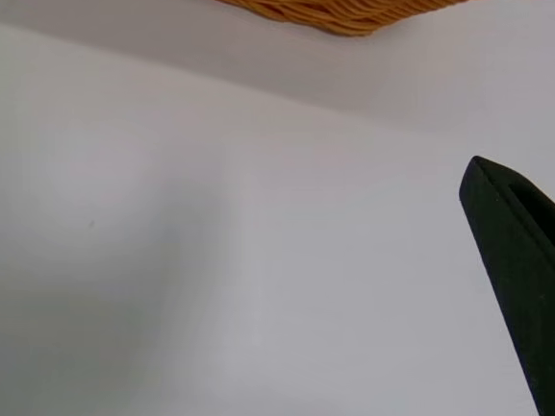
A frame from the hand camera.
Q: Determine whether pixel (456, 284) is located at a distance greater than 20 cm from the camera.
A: Yes
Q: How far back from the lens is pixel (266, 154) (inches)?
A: Around 10.3 in
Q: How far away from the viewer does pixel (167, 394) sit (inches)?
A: Around 8.4 in
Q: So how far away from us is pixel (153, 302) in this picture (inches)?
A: Around 8.7 in
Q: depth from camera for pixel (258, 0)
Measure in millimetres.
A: Around 275 mm
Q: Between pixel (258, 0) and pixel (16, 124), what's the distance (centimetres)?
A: Around 11.9 cm
